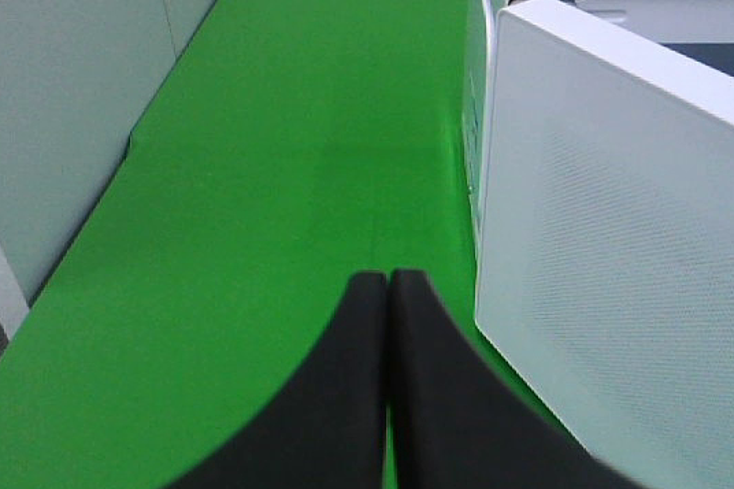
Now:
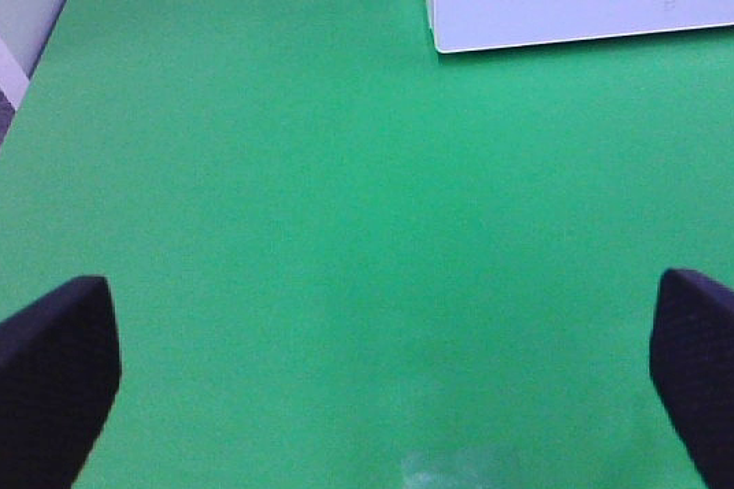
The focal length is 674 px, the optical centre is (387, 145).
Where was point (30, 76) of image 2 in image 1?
[31, 303]
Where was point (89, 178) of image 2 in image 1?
[68, 457]
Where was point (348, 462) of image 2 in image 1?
out of view
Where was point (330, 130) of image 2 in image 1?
hidden
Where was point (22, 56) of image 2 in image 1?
[26, 280]
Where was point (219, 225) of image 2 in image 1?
out of view
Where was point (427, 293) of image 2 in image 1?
out of view
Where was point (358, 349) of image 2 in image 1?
out of view
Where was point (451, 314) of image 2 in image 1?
out of view
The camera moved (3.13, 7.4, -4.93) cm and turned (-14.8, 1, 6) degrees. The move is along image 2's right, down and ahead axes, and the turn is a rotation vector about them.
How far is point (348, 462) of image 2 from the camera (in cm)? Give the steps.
Same point in image 1: out of view, so can't triangulate
Depth by eye ≈ 34.7 cm
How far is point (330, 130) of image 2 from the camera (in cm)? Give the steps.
Same point in image 1: hidden, so can't triangulate
Depth by eye ≈ 51.9 cm
